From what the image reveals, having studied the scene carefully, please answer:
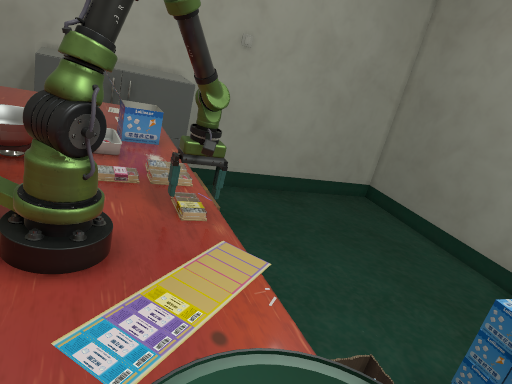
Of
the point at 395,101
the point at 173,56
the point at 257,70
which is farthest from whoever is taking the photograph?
the point at 395,101

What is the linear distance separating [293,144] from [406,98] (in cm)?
121.6

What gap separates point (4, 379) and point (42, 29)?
2.536 meters

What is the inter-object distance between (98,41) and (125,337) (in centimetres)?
41.3

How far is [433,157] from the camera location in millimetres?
3305

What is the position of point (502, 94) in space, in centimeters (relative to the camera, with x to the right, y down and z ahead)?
(183.6, -72.6, 280.6)

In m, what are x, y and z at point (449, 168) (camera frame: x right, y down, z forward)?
(1.622, -0.197, 3.158)

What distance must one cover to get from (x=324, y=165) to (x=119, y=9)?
3218mm

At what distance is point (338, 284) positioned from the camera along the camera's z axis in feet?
7.290

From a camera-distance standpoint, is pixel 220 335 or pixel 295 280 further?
pixel 295 280

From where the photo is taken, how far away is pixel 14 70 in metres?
2.387

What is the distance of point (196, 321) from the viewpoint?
1.820 ft

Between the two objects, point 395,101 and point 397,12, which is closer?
point 397,12

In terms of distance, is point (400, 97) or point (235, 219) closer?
point (235, 219)

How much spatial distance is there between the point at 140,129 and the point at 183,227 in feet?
1.999

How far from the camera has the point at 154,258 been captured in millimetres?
680

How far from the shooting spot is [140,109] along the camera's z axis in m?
1.267

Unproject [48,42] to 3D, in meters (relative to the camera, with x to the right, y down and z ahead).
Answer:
(-1.319, -0.950, 2.396)

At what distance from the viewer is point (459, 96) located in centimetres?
312.0

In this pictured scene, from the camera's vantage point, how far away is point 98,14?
1.769 feet

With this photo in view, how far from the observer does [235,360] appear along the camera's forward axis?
0.348m

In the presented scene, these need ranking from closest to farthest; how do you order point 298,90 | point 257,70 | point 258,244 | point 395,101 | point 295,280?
point 295,280 → point 258,244 → point 257,70 → point 298,90 → point 395,101

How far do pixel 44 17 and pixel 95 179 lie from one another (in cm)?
228.9
